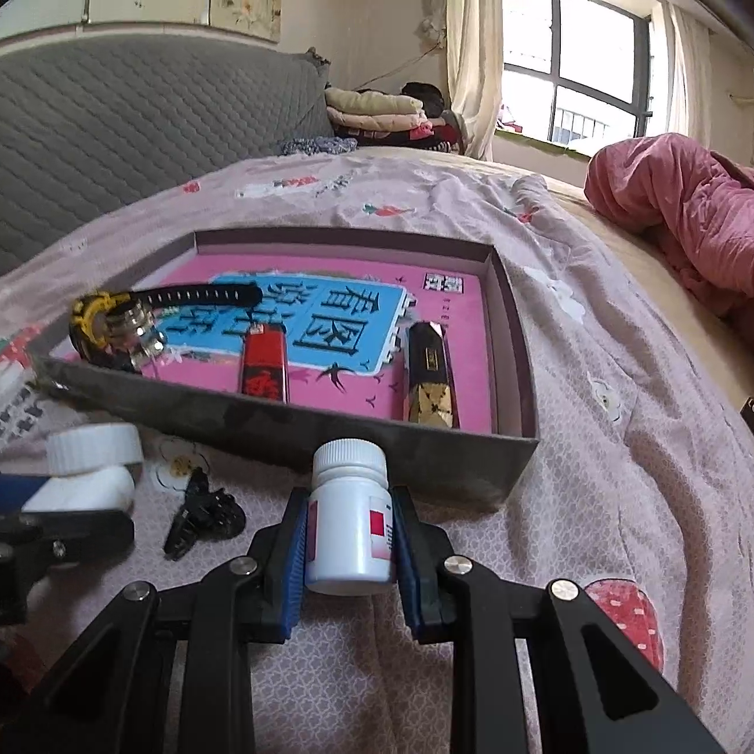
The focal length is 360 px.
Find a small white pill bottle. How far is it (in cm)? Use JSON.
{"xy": [348, 522], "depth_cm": 9.5}
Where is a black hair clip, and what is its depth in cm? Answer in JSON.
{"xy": [204, 515], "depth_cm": 12.7}
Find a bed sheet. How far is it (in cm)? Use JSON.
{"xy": [615, 464], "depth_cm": 14.5}
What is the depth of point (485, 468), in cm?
11.9
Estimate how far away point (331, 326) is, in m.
0.217
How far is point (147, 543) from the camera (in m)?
0.123
